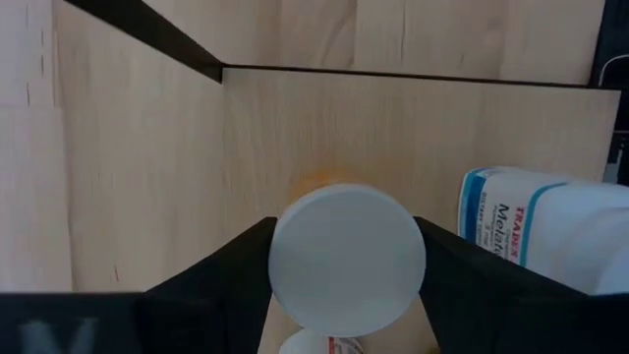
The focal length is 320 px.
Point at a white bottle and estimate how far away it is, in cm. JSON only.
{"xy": [546, 219], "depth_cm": 10.3}
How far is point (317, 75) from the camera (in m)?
0.15
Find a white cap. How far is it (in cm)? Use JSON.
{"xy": [348, 254], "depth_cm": 8.7}
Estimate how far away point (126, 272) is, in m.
0.22
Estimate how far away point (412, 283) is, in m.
0.09
